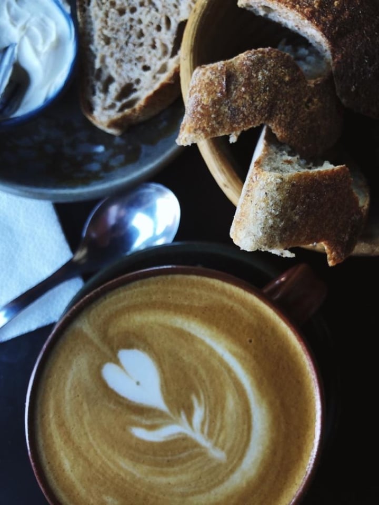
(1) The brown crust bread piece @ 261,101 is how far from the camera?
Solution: 44.9cm
